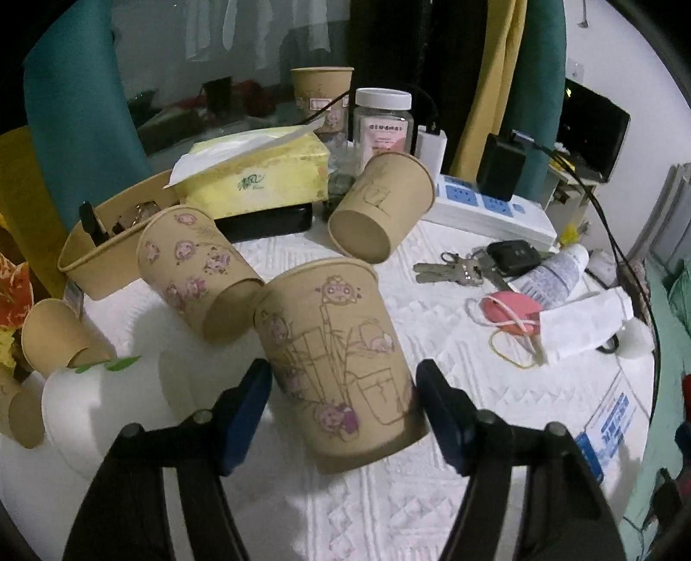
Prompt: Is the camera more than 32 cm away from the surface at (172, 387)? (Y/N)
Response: N.

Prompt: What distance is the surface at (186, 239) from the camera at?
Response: Around 15.8 cm.

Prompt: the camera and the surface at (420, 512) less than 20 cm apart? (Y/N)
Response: Y.

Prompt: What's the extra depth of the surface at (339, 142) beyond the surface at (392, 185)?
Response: Close to 8.1 cm.

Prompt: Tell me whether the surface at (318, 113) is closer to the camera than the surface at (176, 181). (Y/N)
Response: N.

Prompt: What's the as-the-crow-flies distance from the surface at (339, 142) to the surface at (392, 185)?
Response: It comes to 13.4 cm.

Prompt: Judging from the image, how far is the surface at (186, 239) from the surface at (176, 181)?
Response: roughly 5.1 cm

